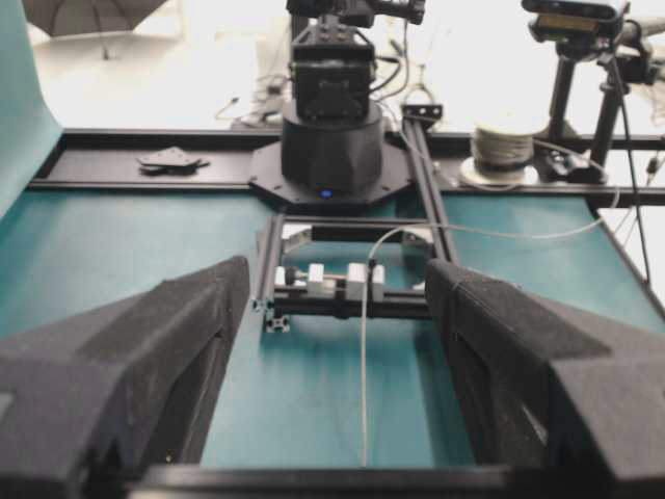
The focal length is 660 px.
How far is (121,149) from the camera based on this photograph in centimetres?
90.6

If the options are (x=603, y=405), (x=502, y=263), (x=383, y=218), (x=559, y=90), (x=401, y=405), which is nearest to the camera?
(x=603, y=405)

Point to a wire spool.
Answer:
(503,151)

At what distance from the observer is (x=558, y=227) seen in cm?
75.3

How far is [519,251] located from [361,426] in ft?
1.013

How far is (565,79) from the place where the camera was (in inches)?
33.85

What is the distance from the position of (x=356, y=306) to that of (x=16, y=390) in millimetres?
490

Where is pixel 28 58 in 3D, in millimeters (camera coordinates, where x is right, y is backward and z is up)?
(-358, -805, 228)

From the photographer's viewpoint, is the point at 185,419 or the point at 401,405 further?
the point at 401,405

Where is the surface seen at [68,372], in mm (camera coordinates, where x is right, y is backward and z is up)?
(-35, -91, -18)

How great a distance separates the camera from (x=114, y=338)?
0.331 feet

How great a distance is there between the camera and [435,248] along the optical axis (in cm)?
64.0

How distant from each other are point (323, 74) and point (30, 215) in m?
0.371

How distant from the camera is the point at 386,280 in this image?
2.146 ft

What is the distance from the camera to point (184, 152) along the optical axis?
899mm

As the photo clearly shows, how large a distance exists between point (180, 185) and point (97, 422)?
745mm

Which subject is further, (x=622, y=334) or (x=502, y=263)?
(x=502, y=263)

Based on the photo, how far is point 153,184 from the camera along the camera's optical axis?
813mm
